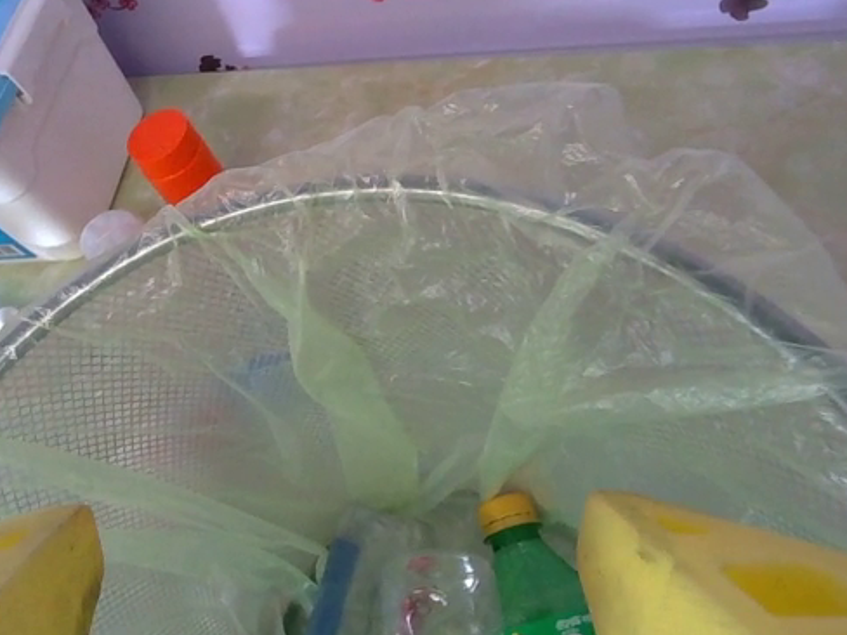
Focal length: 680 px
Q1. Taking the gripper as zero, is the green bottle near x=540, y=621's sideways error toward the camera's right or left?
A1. right

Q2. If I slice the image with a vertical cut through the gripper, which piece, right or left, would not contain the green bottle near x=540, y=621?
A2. left

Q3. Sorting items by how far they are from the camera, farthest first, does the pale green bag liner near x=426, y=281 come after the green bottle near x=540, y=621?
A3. yes

